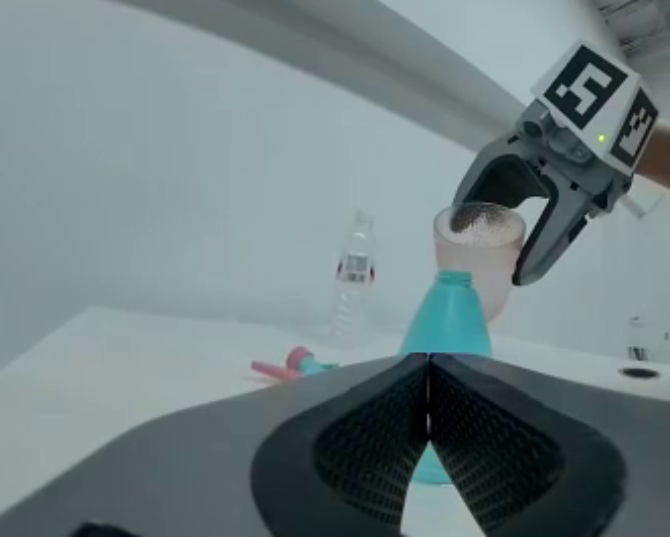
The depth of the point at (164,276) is 57.9 cm.
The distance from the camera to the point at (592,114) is 14.1 cm.
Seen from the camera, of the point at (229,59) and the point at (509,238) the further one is the point at (229,59).
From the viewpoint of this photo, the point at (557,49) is 87.8 cm away.
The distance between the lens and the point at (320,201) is 68.7 cm.
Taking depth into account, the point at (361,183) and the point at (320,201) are 11.5 cm apart.
